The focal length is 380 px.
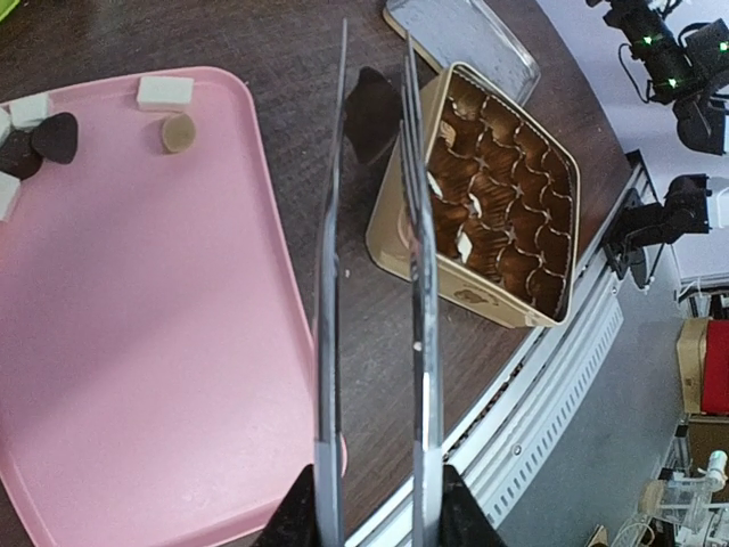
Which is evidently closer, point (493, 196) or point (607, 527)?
point (493, 196)

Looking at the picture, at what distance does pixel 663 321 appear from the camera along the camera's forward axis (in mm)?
562

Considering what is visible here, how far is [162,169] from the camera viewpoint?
8.32 inches

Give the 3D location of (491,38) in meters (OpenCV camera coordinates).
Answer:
(0.148, -0.311, 0.402)

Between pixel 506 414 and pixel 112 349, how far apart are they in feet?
1.067

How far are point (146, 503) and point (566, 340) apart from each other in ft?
1.382

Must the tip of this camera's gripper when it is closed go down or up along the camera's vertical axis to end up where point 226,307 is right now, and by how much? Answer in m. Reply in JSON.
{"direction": "up", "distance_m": 0.039}

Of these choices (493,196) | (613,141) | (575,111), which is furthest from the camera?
(613,141)

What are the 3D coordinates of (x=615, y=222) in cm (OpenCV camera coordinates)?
(35.5, -9.1, 48.5)

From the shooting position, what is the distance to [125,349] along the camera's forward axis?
0.628ft

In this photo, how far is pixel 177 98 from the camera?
0.671ft

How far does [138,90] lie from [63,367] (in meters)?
0.177

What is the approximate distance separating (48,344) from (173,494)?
0.387 ft

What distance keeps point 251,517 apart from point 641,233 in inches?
22.54

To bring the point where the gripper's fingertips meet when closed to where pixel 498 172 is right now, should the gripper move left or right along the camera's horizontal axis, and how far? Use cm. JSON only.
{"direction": "right", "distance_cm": 10.4}

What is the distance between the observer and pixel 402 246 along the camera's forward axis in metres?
0.245

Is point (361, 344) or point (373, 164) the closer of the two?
point (361, 344)

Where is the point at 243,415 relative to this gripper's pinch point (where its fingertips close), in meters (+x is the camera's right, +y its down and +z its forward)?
(-0.083, 0.029, 0.128)

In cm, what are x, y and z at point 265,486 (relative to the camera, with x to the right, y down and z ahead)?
(-7.1, 13.2, 22.1)

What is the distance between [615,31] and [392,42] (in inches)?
18.69

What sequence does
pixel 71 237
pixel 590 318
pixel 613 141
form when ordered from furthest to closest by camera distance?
pixel 613 141, pixel 590 318, pixel 71 237

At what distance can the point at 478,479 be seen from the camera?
0.306 meters

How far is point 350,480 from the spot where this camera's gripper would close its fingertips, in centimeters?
18.3

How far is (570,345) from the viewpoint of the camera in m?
0.394

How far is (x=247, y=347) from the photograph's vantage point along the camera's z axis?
0.228 meters

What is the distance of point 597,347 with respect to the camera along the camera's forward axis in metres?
0.423

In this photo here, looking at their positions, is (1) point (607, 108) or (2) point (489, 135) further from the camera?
(1) point (607, 108)
